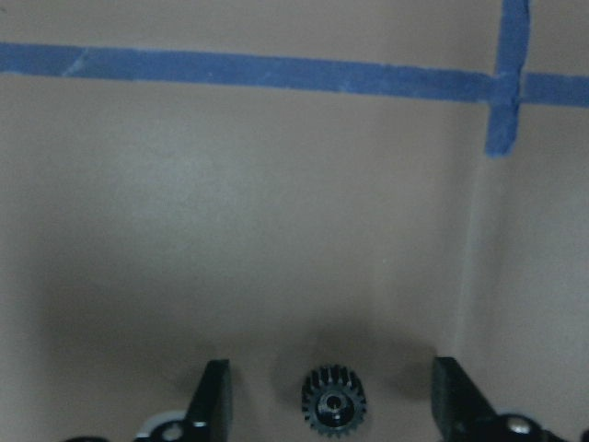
Estimate the camera's range to the spot at (x=152, y=167). Answer in m. Digits only.
=> 0.143
Judging by depth only, is the spot at (x=470, y=418) nearer to the viewer than the spot at (x=327, y=138)? Yes or no?
=> yes
What's the distance to the spot at (x=66, y=192) from the camera position? Answer in m. Digits only.
=> 0.144
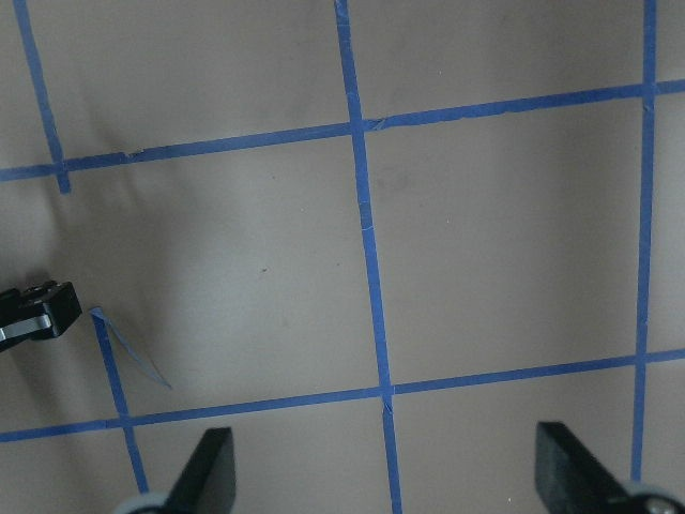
Estimate the camera's range to the spot at (x=254, y=446). Answer in m. Digits only.
=> 0.477
Judging by depth only, is the spot at (x=377, y=105) nearer to the viewer than the spot at (x=149, y=481)? Yes or no?
=> yes
What's the distance to the spot at (x=452, y=42) from the camera position? Answer in m. Digits only.
=> 0.389
